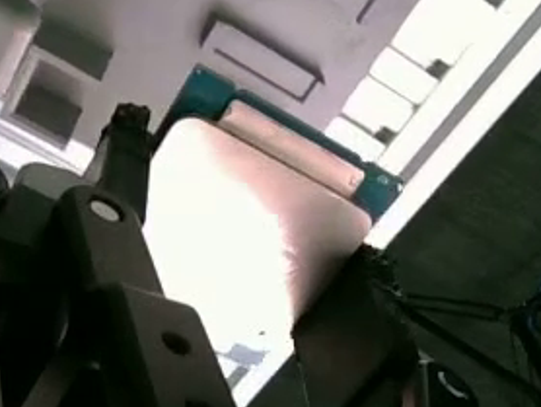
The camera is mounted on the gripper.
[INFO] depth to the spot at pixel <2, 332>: 10.4 cm
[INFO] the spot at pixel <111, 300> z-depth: 8.6 cm
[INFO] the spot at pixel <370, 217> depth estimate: 14.4 cm
